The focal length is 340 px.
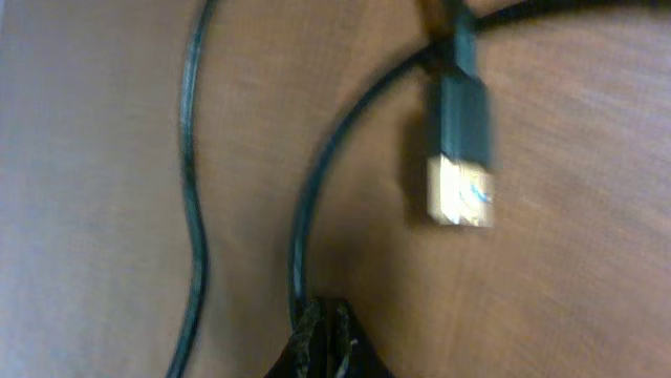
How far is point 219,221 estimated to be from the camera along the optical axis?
0.130 metres

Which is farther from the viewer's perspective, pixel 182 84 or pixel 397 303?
pixel 182 84

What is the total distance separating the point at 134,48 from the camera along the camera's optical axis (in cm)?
17.3

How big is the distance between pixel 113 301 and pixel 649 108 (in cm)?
21.3

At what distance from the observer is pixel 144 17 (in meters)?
0.170

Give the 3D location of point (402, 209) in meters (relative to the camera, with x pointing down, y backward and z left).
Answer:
(0.006, -0.092, -0.019)

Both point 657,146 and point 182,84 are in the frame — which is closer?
point 657,146

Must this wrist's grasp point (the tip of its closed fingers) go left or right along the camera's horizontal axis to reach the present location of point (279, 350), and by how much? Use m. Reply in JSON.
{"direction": "left", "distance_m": 0.017}

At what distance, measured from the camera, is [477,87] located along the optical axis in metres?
0.082

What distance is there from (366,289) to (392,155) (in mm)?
38

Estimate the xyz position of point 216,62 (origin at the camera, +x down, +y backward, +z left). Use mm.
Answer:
(-51, -137, 47)

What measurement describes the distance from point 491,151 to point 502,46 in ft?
0.083

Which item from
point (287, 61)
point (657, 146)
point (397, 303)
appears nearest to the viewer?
point (657, 146)

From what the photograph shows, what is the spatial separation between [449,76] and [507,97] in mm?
15

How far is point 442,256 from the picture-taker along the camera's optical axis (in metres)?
0.085

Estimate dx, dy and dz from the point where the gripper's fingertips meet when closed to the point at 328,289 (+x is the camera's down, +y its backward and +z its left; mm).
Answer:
(-4, -8, 1)

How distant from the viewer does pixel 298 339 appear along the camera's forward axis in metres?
0.068

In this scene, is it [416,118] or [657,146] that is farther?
[416,118]

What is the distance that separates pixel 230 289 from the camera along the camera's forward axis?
0.411 ft

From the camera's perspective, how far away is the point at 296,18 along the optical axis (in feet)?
0.382

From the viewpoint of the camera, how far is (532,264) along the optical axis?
7.5 centimetres

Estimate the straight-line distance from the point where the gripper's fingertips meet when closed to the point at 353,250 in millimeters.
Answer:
19

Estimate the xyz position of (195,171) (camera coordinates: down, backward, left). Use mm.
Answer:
(-7, -140, 57)

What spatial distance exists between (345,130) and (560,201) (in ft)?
0.190

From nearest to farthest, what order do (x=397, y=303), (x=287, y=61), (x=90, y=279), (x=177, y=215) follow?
(x=397, y=303)
(x=287, y=61)
(x=177, y=215)
(x=90, y=279)

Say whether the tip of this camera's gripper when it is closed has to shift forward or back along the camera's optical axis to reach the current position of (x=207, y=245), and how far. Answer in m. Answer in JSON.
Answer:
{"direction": "forward", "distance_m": 0.039}

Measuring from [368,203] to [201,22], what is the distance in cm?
11.1
